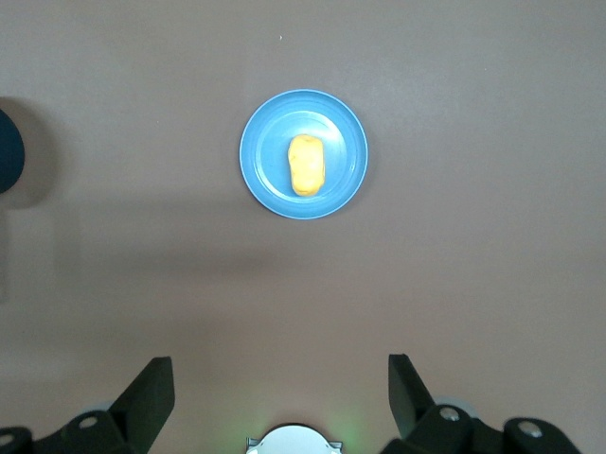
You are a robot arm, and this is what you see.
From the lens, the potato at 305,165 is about 54 cm away.
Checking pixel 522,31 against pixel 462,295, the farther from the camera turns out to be pixel 462,295.
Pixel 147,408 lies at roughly 12 cm from the camera.
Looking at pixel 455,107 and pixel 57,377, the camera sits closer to pixel 455,107.
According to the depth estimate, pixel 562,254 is 61 cm from the camera.
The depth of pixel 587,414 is 68 cm.
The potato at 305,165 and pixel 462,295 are 36 cm apart.
